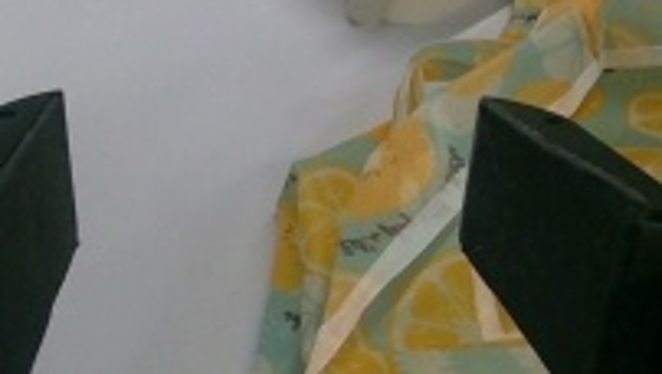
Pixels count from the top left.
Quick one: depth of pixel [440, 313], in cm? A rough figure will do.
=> 20cm
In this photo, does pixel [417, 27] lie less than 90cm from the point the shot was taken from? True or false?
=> True
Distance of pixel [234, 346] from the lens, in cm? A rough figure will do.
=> 24cm
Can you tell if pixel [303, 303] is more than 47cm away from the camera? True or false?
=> False
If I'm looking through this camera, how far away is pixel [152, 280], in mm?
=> 243mm
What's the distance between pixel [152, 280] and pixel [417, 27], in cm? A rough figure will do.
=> 18cm
